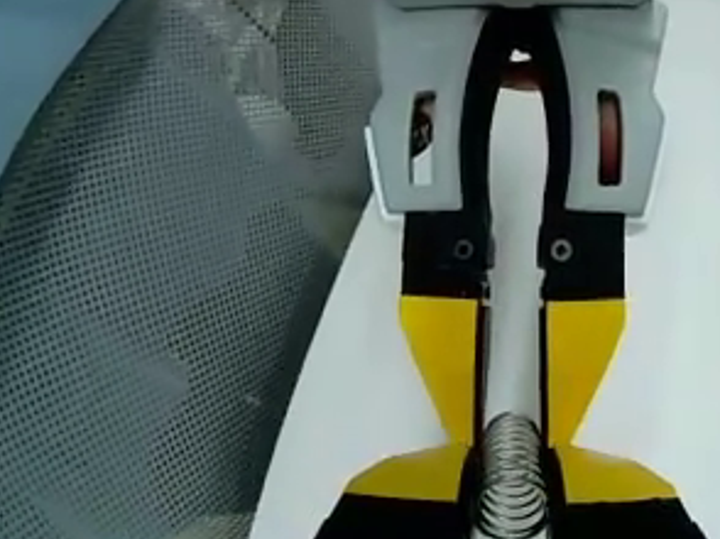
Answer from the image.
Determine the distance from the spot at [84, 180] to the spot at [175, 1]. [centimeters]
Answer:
Close to 10.3 centimeters.
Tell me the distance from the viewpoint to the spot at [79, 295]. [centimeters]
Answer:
I'd say 21.5 centimeters.
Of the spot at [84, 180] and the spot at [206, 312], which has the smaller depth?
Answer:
That's the spot at [84, 180].
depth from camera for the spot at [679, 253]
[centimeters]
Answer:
About 22.9 centimeters from the camera.
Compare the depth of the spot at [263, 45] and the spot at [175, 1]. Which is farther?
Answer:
The spot at [263, 45] is further.
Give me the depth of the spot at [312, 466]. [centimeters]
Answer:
23.9 centimeters or so.
